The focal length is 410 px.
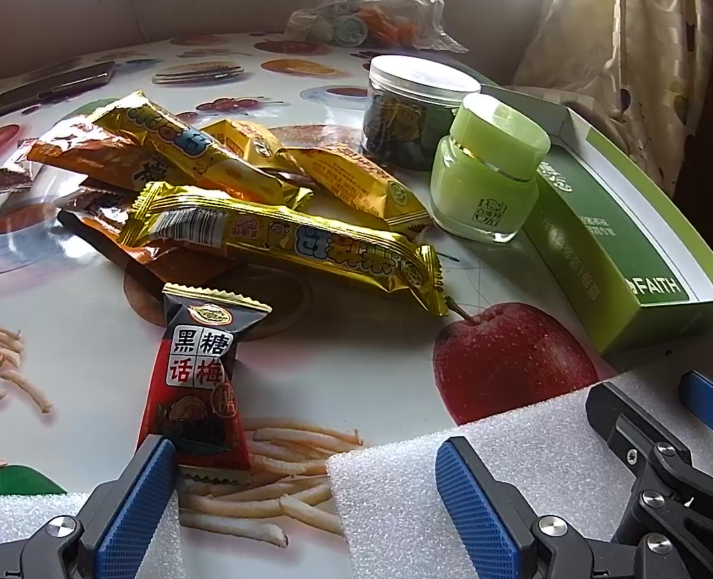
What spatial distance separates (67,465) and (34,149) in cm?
18.3

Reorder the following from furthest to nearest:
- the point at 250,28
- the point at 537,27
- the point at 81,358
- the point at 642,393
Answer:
1. the point at 537,27
2. the point at 250,28
3. the point at 642,393
4. the point at 81,358

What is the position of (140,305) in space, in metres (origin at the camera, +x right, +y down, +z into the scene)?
(-0.085, 0.005, 0.148)

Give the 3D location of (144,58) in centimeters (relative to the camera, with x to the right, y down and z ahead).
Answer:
(-24.9, -29.9, 40.6)

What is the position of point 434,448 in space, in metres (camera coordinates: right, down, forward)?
(0.026, 0.050, 0.124)

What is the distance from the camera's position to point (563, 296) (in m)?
0.196

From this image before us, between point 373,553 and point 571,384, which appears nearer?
point 373,553

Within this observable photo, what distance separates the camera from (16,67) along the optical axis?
40.4 cm

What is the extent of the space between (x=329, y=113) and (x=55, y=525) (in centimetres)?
30.9

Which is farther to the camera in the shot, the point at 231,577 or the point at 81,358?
the point at 81,358

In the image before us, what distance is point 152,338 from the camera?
5.46 inches

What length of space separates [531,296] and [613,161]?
213 millimetres

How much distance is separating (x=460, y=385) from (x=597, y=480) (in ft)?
0.217

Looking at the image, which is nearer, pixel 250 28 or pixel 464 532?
pixel 464 532

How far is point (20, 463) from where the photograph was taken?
94 millimetres

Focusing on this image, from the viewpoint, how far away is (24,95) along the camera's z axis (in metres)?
0.305

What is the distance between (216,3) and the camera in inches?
19.58

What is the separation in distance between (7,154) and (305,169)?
0.248 m

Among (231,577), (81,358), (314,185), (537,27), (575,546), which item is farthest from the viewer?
(537,27)

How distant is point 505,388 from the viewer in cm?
15.1

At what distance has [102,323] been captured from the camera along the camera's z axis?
139 millimetres

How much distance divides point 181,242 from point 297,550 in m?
0.120

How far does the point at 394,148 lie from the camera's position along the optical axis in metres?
0.247
